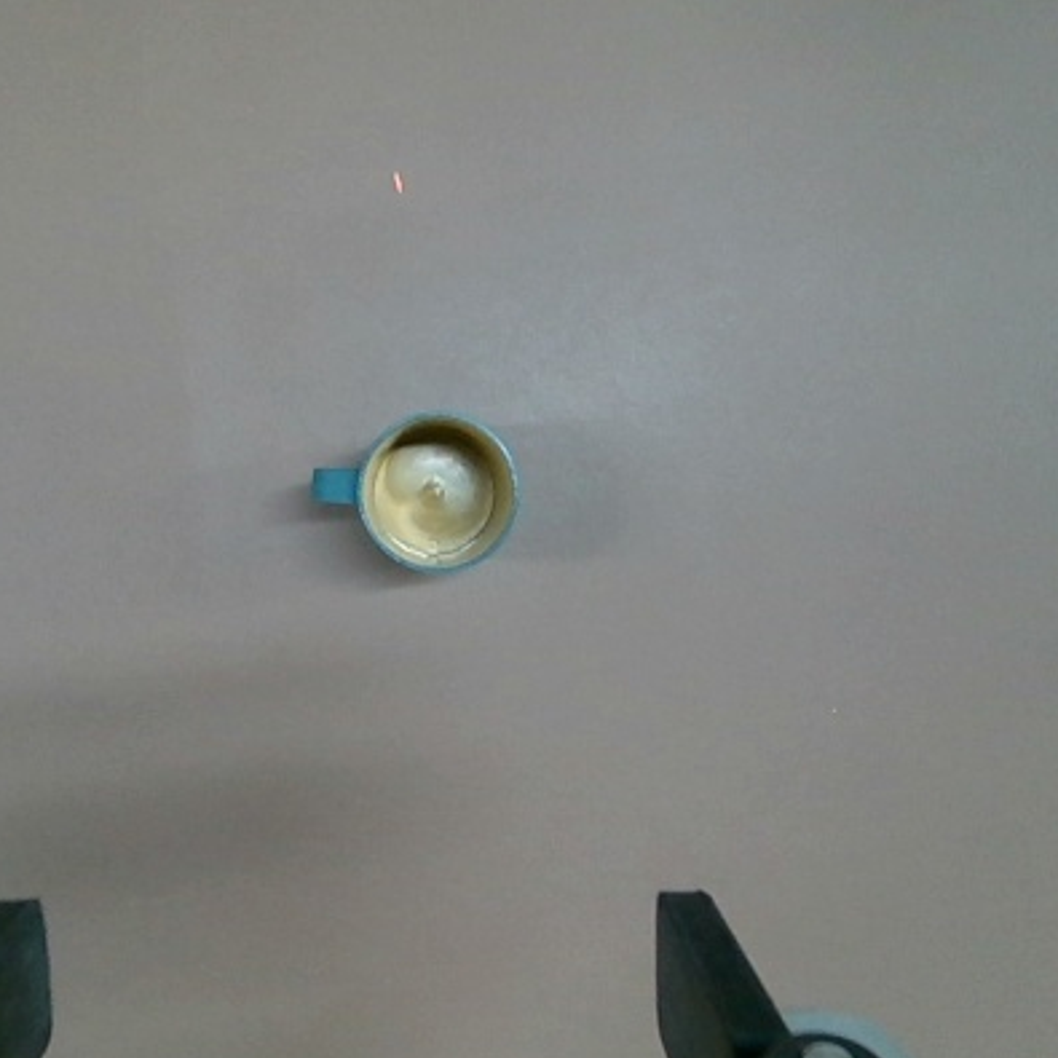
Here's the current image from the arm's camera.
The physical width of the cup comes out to 0.090 meters.
